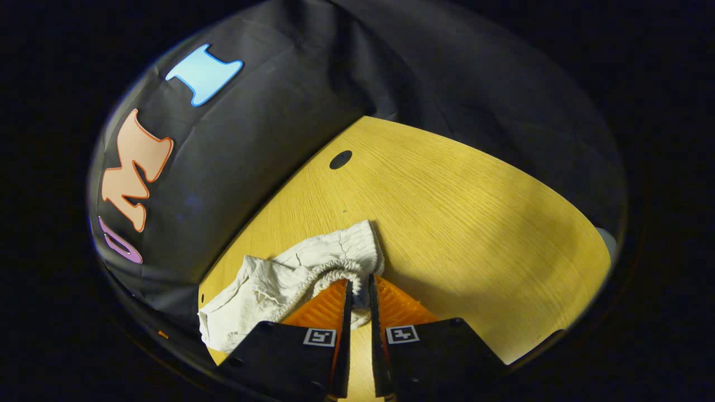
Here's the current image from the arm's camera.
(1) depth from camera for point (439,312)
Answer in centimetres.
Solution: Point (439,312) is at a depth of 11.4 centimetres.
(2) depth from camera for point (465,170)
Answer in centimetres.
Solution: Point (465,170) is at a depth of 17.7 centimetres.
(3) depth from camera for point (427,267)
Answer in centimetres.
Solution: Point (427,267) is at a depth of 14.5 centimetres.
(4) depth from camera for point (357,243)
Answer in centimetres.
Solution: Point (357,243) is at a depth of 18.3 centimetres.
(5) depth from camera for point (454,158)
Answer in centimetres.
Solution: Point (454,158) is at a depth of 19.3 centimetres.
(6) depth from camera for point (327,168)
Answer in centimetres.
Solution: Point (327,168) is at a depth of 32.7 centimetres.
